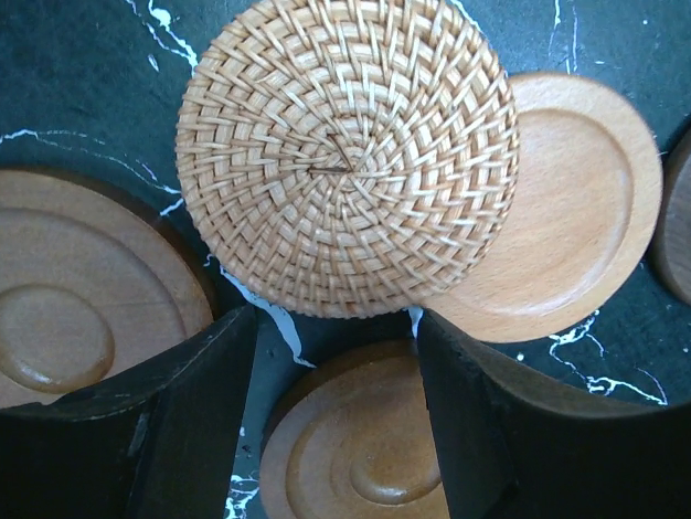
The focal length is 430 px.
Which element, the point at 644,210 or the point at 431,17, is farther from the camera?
the point at 644,210

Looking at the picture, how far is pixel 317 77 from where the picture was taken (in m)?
0.108

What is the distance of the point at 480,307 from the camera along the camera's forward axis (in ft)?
0.491

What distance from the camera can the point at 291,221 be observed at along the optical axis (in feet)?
0.391

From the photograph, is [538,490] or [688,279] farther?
[688,279]

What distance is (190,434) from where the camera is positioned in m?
0.087

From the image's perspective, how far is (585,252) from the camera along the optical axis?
146mm

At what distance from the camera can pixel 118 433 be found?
5.9 cm

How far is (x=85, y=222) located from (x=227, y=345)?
0.056m

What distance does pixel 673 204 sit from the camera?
14.4 cm

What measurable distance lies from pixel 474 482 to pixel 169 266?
0.100 meters

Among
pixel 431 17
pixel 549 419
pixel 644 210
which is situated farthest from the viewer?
pixel 644 210

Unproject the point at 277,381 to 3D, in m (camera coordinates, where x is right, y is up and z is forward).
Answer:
(-0.025, -0.045, 0.160)

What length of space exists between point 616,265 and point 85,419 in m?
0.159

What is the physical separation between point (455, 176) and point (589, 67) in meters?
0.059

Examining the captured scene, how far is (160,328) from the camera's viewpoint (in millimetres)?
138

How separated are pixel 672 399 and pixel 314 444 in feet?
0.501

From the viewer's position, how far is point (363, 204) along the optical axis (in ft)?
0.391

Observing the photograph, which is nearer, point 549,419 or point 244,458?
point 549,419

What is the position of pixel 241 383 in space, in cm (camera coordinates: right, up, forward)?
(-3.1, -3.7, 12.8)

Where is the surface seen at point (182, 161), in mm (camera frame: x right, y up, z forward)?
(-43, 26, 113)

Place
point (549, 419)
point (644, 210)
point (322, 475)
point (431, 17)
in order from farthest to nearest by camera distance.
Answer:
point (322, 475) > point (644, 210) > point (431, 17) > point (549, 419)

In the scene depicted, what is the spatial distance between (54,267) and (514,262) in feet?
0.474
